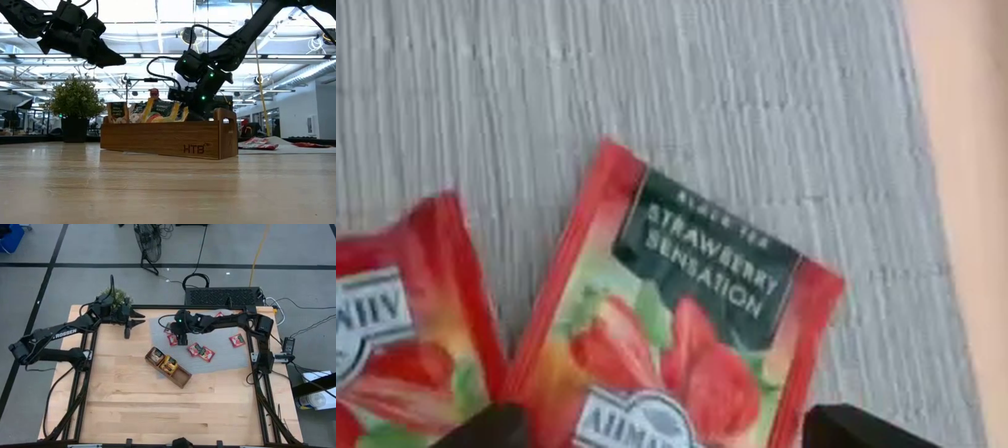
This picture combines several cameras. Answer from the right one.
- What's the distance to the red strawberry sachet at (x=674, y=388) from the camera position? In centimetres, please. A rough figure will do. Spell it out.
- thirteen centimetres
